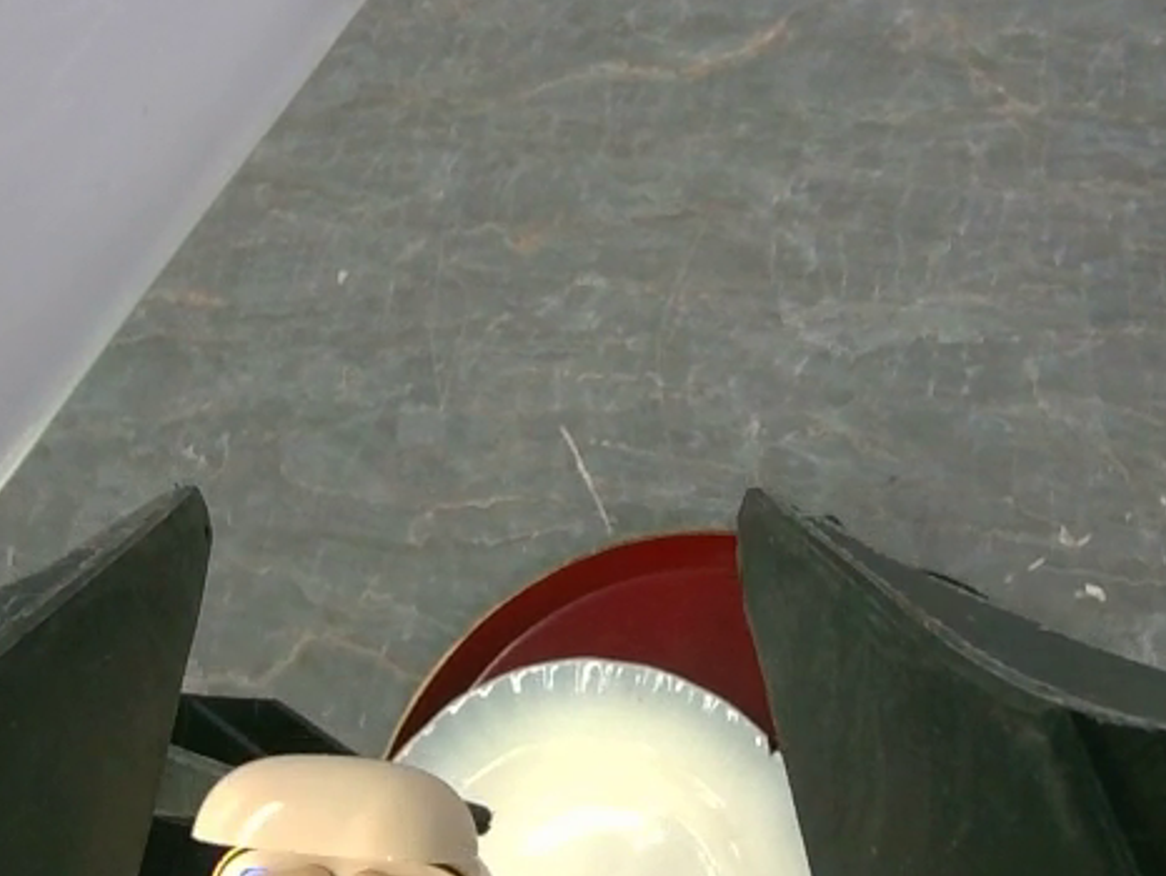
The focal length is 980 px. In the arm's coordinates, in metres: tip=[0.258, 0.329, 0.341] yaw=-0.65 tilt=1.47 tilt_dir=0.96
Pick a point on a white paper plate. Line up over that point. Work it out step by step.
White paper plate: pixel (641, 849)
Going straight down, the gripper lands at: (741, 830)
Gap right in the image: about -0.044 m
Gap up in the image: about -0.002 m
Image right, in the arm's axes = (cos(yaw), sin(yaw)) = (cos(-0.65), sin(-0.65)) = (0.796, -0.605)
Image up, in the arm's axes = (-sin(yaw), cos(yaw)) = (0.605, 0.796)
Move = gap right * image right + gap up * image up = -0.044 * (0.796, -0.605) + (-0.002) * (0.605, 0.796) = (-0.036, 0.025) m
New position = tip + move = (0.258, 0.329) + (-0.036, 0.025) = (0.222, 0.354) m
Length of the move = sqrt((-0.036)^2 + 0.025^2) = 0.044 m
Already lined up (within 0.02 m)? 0.044 >= 0.02, so no
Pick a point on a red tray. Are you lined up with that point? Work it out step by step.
Red tray: pixel (656, 601)
Going straight down, the gripper lands at: (741, 830)
Gap right in the image: about -0.028 m
Gap up in the image: about 0.106 m
Image right, in the arm's axes = (cos(yaw), sin(yaw)) = (cos(-0.65), sin(-0.65)) = (0.796, -0.605)
Image up, in the arm's axes = (-sin(yaw), cos(yaw)) = (0.605, 0.796)
Move = gap right * image right + gap up * image up = -0.028 * (0.796, -0.605) + 0.106 * (0.605, 0.796) = (0.042, 0.101) m
New position = tip + move = (0.258, 0.329) + (0.042, 0.101) = (0.300, 0.430) m
Length of the move = sqrt(0.042^2 + 0.101^2) = 0.109 m
Lined up (within 0.02 m)? 0.109 >= 0.02, so no
